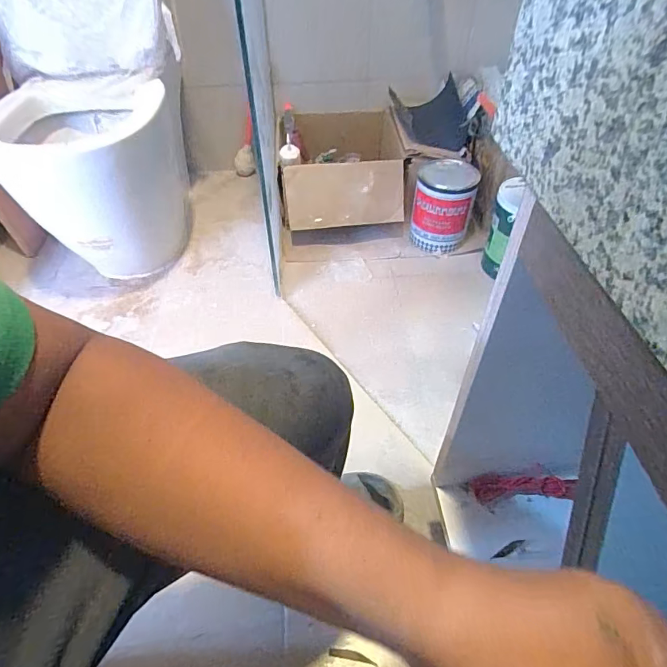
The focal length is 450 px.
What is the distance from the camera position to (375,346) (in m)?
1.111

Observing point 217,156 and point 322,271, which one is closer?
point 322,271

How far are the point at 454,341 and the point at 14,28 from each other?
1296 millimetres

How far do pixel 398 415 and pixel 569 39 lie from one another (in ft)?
2.669

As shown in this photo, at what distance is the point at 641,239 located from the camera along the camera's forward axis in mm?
169

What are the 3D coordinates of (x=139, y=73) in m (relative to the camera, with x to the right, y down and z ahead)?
(-0.488, -0.654, 1.122)

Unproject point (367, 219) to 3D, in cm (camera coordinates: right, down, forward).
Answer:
(9.7, -32.9, 129.1)

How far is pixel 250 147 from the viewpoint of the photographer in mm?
1570

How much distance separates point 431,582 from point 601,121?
0.666 feet

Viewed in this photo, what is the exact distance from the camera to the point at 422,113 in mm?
1368

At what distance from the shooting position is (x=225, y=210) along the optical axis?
1.447 meters

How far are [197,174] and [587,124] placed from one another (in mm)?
1625

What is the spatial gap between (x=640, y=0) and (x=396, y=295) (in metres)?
1.073

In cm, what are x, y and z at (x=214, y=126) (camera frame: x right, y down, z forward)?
(-41.0, -71.5, 154.3)

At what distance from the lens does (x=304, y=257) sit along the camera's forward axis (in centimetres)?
131.6

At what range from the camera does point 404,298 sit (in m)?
1.225

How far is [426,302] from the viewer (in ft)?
3.936

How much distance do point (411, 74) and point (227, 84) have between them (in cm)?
69.9

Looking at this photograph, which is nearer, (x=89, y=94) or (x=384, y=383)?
(x=384, y=383)

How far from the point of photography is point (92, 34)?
3.572 ft

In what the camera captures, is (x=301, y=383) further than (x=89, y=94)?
No

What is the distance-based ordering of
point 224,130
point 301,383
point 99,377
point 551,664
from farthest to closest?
point 224,130 → point 301,383 → point 99,377 → point 551,664

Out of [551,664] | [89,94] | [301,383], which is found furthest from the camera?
[89,94]
